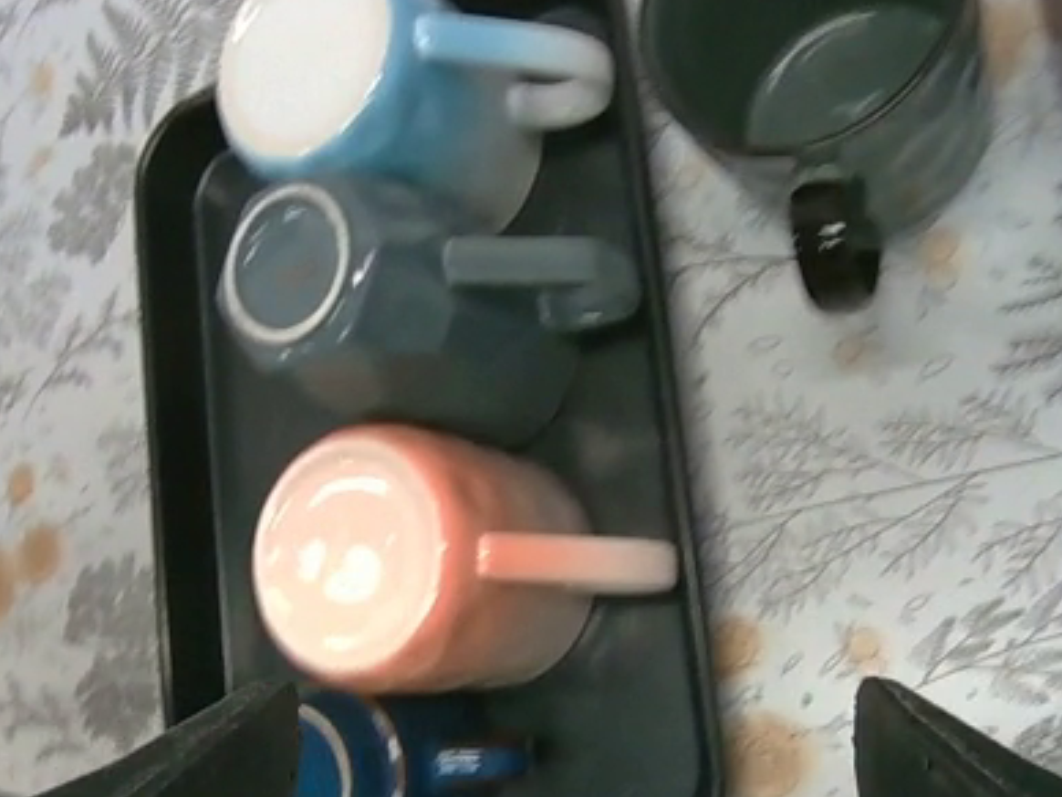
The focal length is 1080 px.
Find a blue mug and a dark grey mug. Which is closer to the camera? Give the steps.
Blue mug: pixel (398, 776), depth ≈ 34.6 cm
Dark grey mug: pixel (354, 288), depth ≈ 30.9 cm
Depths: 30.9 < 34.6
Closer: dark grey mug
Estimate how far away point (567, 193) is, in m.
0.407
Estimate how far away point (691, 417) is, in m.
0.380
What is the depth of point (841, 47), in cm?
35.6
